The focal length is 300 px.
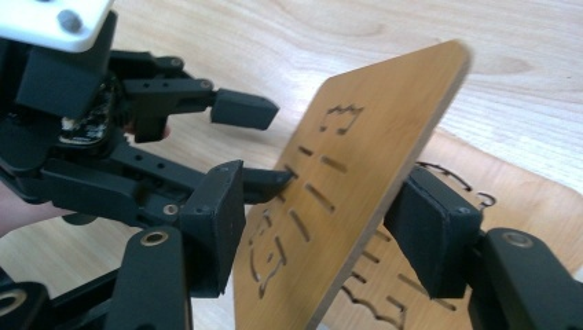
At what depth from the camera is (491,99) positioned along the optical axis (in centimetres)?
18.2

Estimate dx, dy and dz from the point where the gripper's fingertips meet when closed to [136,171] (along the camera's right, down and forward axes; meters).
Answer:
(-0.080, -0.006, 0.025)

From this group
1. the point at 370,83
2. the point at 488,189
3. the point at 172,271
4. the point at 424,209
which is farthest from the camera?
the point at 488,189

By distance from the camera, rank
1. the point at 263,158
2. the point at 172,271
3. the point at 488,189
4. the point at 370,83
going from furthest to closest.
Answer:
the point at 263,158 > the point at 488,189 > the point at 370,83 > the point at 172,271

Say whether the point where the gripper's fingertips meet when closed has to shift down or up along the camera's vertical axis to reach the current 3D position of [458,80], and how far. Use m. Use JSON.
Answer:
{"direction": "up", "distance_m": 0.030}

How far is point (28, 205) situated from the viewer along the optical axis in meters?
0.133

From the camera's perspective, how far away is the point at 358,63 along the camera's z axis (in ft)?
0.705

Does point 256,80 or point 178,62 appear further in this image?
point 256,80

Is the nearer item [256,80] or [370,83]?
[370,83]

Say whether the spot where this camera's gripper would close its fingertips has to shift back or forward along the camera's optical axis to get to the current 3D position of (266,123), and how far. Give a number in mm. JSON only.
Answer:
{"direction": "forward", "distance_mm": 91}

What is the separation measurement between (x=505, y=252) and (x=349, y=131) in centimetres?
6.4

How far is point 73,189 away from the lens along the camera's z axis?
4.76 inches

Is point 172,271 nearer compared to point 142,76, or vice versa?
point 172,271

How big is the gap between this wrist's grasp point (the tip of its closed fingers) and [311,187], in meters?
0.013

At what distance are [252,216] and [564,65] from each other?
204 millimetres

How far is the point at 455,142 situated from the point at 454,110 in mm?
23

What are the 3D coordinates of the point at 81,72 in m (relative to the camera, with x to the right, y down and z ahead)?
(-0.074, -0.033, 0.105)

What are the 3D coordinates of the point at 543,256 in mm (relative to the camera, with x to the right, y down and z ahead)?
(52, 19, 61)

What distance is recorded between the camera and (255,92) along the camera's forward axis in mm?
244

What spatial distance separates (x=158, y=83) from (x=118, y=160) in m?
0.057

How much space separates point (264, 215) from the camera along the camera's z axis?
0.559 ft

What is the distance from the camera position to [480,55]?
187mm

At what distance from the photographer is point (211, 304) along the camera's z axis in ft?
0.757

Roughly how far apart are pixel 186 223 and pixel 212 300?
192 millimetres

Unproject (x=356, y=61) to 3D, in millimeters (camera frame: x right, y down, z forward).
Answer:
(48, -76, 216)

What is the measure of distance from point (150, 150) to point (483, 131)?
0.861 feet

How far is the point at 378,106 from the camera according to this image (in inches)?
3.84
